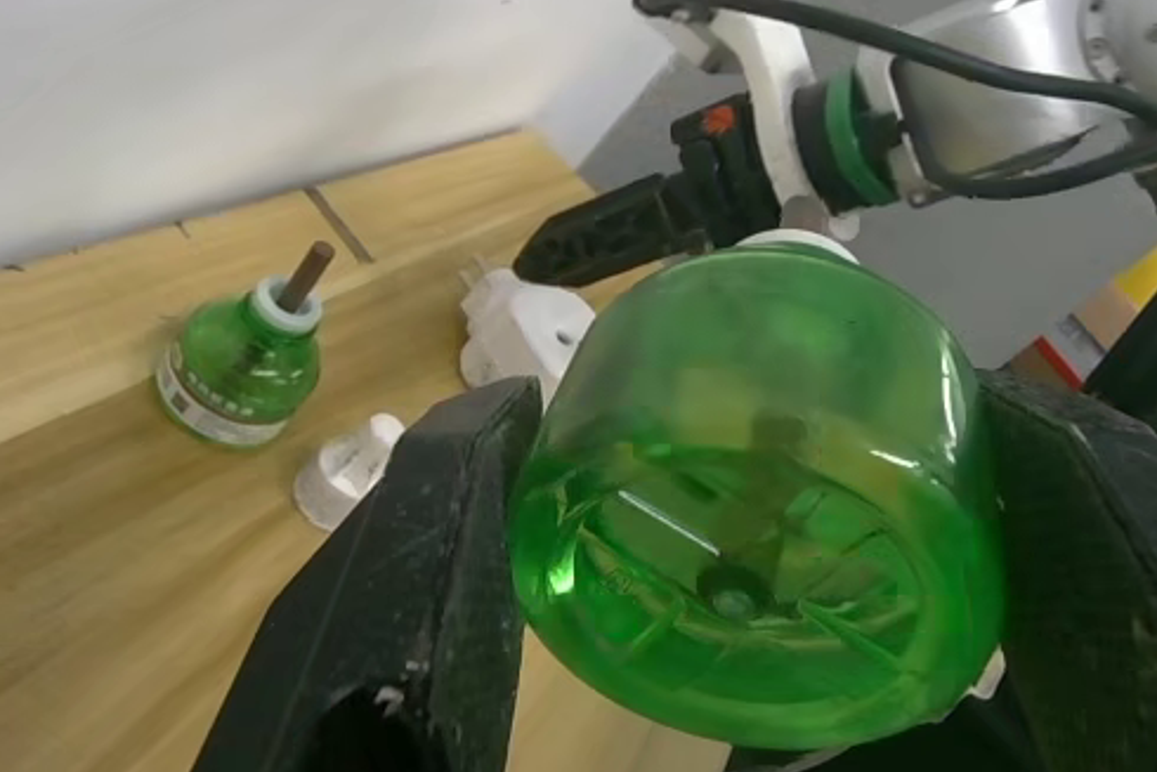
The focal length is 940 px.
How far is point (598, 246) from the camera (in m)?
0.351
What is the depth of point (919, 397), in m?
0.084
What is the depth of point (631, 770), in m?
0.320
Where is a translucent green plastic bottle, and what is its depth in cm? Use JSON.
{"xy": [752, 532], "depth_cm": 8.2}
